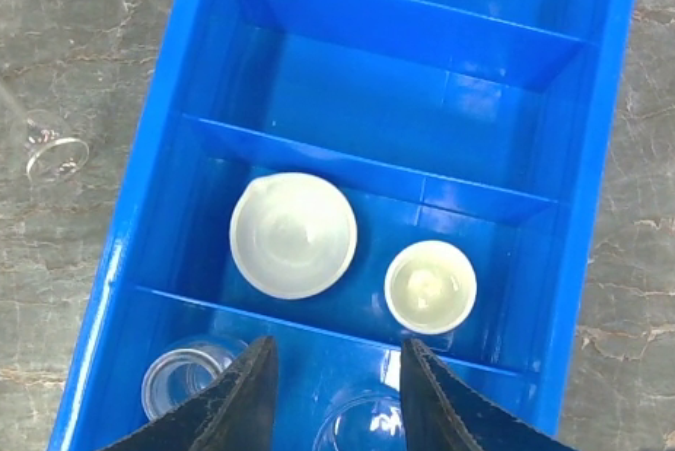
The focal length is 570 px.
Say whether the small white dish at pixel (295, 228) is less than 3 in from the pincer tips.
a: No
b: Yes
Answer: a
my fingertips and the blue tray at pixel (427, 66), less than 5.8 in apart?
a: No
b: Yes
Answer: a
